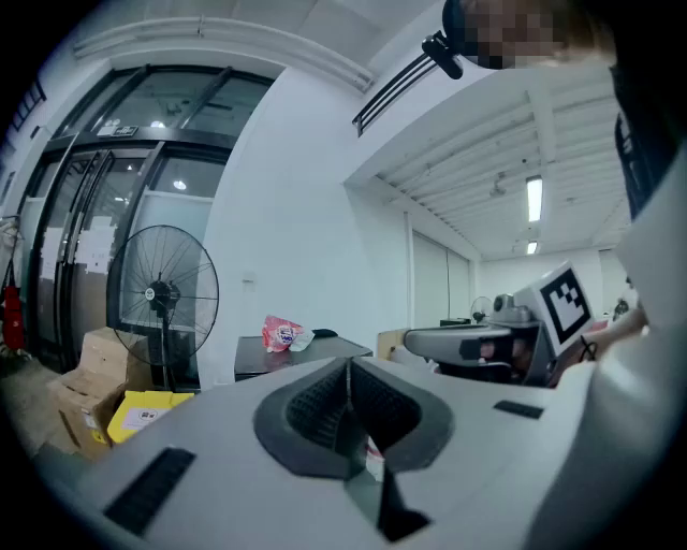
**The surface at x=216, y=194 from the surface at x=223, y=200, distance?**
about 83mm

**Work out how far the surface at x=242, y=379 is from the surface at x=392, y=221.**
about 2193mm

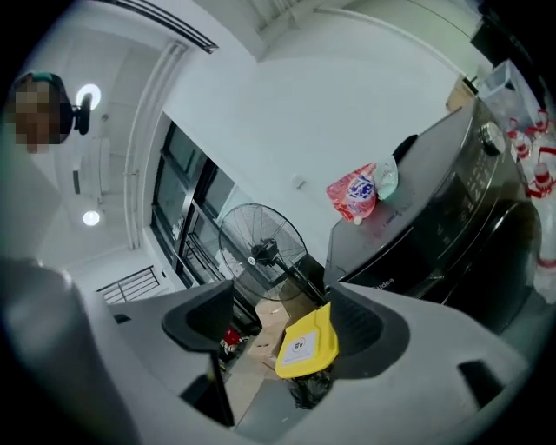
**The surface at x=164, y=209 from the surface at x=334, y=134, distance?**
about 4010mm

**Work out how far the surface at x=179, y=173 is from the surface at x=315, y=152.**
about 2657mm

